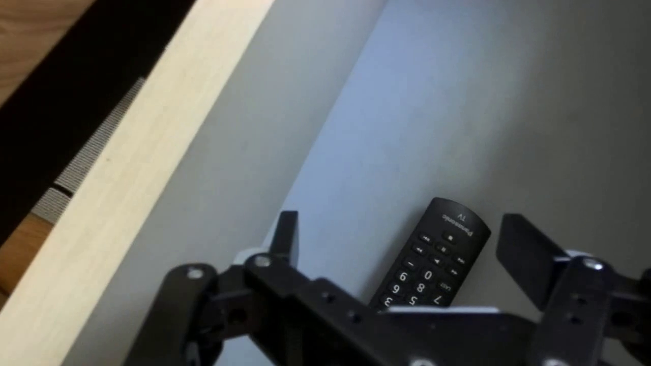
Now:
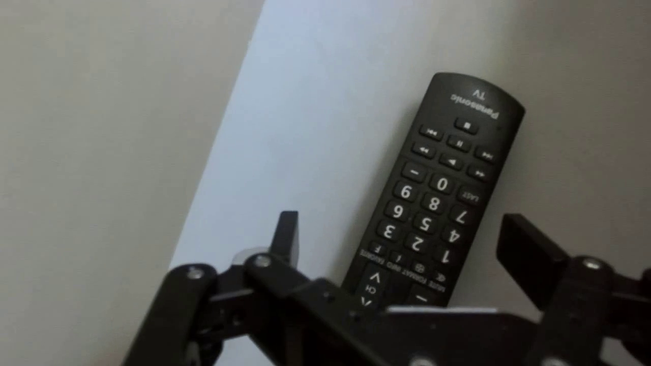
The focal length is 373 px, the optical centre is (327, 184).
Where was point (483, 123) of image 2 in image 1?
[461, 238]
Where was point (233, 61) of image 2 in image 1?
[299, 162]
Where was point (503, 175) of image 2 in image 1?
[473, 270]
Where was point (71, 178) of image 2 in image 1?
[214, 252]
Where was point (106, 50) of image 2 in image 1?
[246, 185]
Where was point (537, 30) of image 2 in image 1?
[512, 170]
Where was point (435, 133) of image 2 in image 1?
[428, 239]
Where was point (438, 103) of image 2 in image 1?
[432, 219]
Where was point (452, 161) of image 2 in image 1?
[437, 261]
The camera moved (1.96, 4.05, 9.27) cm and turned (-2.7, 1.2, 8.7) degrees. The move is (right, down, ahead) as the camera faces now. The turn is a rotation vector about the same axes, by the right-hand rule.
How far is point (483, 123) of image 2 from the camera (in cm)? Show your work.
In image 1: (461, 238)
Lens distortion: small
Without the rotation = (461, 238) rotated by (2.7, -1.2, -8.7) degrees = (457, 200)
Shift in y = 200 − 123 = 77 px
Pixels from centre = 200 − 184 = 16 px
Depth = (focal length × move down − pixels from centre × move ahead) ÷ shift = (373 × 4.05 − 16 × 9.27) ÷ 77 = (1510.65 − 148.32) ÷ 77 = 1362.33 ÷ 77 = 17.7 cm
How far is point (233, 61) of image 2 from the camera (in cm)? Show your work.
In image 1: (299, 162)
Lens distortion: small
Without the rotation = (299, 162) rotated by (2.7, -1.2, -8.7) degrees = (287, 149)
Shift in y = 149 − 61 = 88 px
Pixels from centre = 149 − 184 = -35 px
Depth = (focal length × move down − pixels from centre × move ahead) ÷ shift = (373 × 4.05 − (-35) × 9.27) ÷ 88 = (1510.65 − (-324.45)) ÷ 88 = 1835.1 ÷ 88 = 20.9 cm
